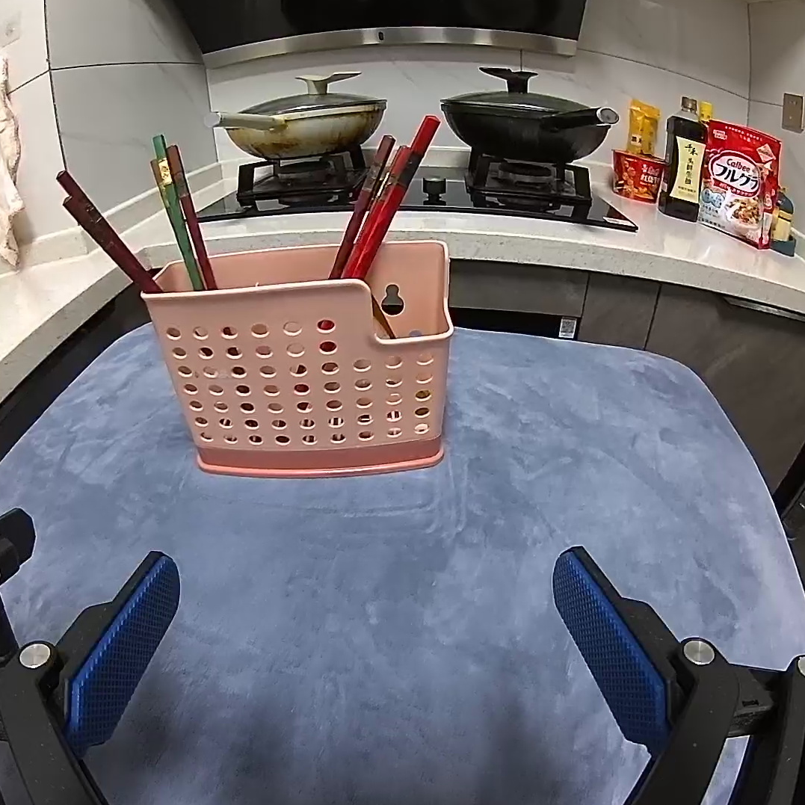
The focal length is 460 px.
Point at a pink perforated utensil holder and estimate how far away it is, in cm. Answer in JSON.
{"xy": [287, 382], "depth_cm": 28.0}
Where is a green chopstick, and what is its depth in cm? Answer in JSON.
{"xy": [162, 176], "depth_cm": 25.3}
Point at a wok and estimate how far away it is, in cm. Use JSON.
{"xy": [316, 122], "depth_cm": 66.6}
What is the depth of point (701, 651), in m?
0.06
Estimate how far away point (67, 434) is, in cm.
37.6
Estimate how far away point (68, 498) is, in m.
0.32
